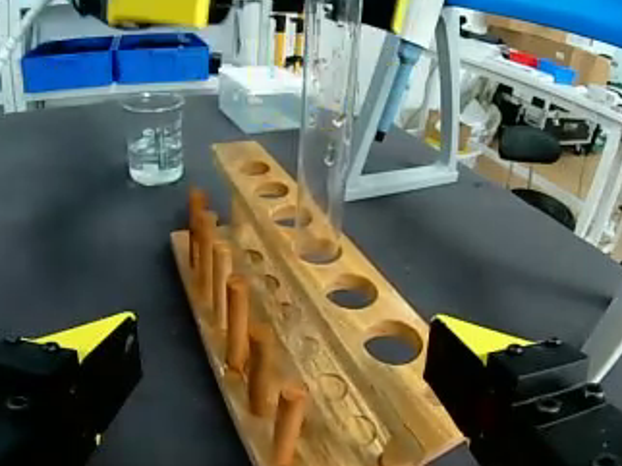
- which is nearer, point 551,234 or the test tube at 329,84
Answer in a sentence.
- Comparing how far point 551,234 and the test tube at 329,84 are from the camera, the nearer is the test tube at 329,84.
- Straight-line distance, the test tube at 329,84 to point 304,234? (Unit: inches) Answer in a sentence.
- The test tube at 329,84 and point 304,234 sit about 2.6 in from each other.
- Pick the farther one: point 209,74 or point 225,459. Answer in a sentence.
- Checking point 209,74 against point 225,459, the farther from the camera turns out to be point 209,74.
- Tell me how far into the scene point 304,234 sits, measured from the camera. (Unit: inches) Tell me briefly.
- Point 304,234 sits 7.0 in from the camera.
- Find the distance between point 51,333 and the camera. (Unit: inches) Tell me briefly.
- The range from the camera to point 51,333 is 8.5 in.
